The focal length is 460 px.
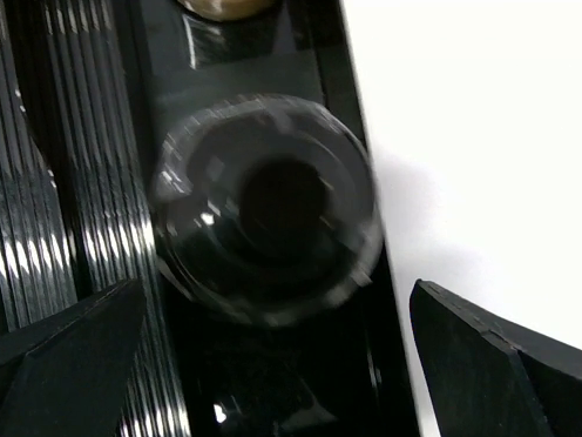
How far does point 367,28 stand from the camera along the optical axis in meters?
0.210

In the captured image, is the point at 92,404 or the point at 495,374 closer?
the point at 495,374

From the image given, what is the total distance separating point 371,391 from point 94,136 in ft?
0.576

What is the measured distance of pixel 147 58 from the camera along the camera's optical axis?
21.5 cm

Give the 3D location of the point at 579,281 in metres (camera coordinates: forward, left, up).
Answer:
(0.218, -0.134, -0.029)

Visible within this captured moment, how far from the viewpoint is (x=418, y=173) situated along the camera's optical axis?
208 mm

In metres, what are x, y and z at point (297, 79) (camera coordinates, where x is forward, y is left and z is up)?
(0.225, -0.003, 0.067)

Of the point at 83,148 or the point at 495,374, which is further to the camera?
the point at 83,148

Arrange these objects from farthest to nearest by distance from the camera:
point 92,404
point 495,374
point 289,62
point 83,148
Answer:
point 289,62, point 83,148, point 92,404, point 495,374

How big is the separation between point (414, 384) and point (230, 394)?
86 millimetres

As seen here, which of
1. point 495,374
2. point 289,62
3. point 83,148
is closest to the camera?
point 495,374

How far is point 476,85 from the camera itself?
0.216 meters

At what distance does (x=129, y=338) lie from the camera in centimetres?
13.5

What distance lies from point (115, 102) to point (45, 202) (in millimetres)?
54

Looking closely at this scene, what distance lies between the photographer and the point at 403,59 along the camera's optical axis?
211 millimetres

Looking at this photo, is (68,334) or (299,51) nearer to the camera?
(68,334)

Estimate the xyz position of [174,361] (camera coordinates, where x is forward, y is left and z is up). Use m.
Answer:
(0.196, 0.050, -0.061)

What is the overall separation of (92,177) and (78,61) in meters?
0.053

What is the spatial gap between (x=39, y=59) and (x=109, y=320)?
0.460 ft

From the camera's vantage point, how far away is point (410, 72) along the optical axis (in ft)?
0.692

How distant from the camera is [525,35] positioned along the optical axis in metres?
0.223

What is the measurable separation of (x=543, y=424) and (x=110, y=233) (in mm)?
180

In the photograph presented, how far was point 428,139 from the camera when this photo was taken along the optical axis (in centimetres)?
21.0
